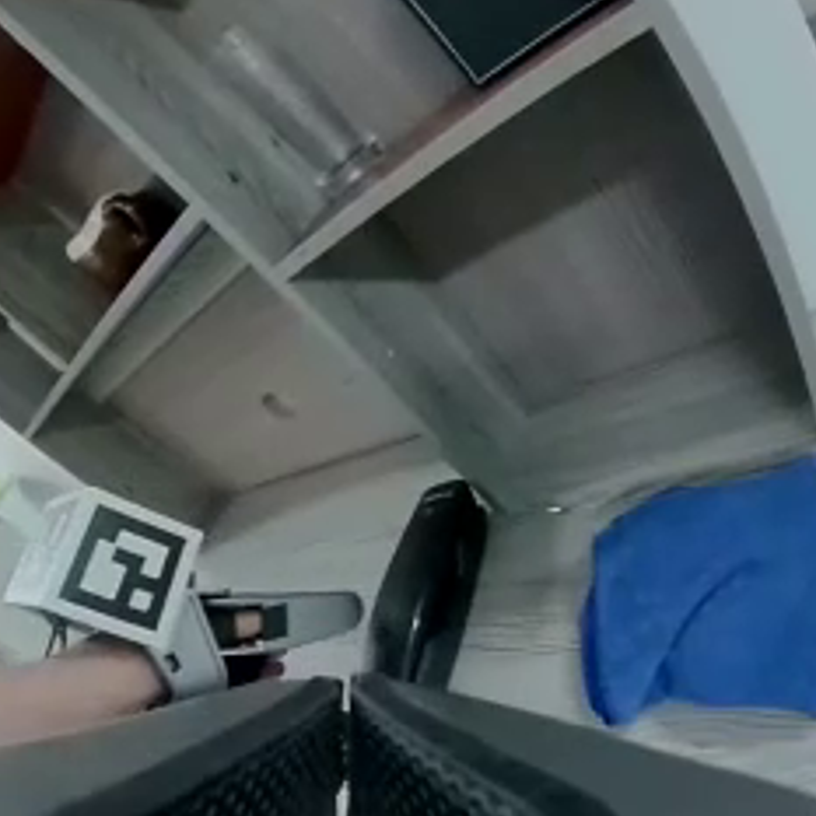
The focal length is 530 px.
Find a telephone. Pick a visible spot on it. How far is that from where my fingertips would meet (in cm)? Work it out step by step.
Where the fingertips would meet: pixel (327, 674), depth ~ 10.7 cm
Telephone: pixel (436, 576), depth ~ 37.2 cm
Forward = object depth - fingertip depth = 37.2 - 10.7 = 26.5 cm
Right of the fingertips ~ 6.2 cm
Down from the fingertips ~ 5.6 cm
Distance = sqrt(forward**2 + right**2 + down**2) = sqrt(26.5**2 + 6.2**2 + 5.6**2) = 27.8 cm
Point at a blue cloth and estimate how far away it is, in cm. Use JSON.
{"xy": [719, 583], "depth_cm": 23.3}
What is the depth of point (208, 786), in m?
0.067
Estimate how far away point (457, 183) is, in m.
0.382
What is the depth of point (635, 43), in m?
0.262
